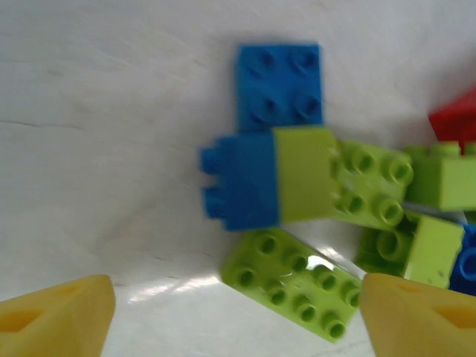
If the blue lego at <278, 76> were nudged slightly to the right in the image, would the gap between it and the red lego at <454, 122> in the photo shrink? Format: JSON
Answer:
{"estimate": "yes"}
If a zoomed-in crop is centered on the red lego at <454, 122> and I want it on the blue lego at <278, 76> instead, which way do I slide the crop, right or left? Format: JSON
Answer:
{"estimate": "left"}
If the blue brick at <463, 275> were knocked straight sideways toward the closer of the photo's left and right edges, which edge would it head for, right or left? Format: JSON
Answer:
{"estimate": "right"}
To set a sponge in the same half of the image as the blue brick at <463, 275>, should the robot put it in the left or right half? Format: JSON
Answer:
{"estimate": "right"}
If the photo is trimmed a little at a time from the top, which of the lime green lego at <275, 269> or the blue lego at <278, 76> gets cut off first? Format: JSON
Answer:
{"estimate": "the blue lego"}
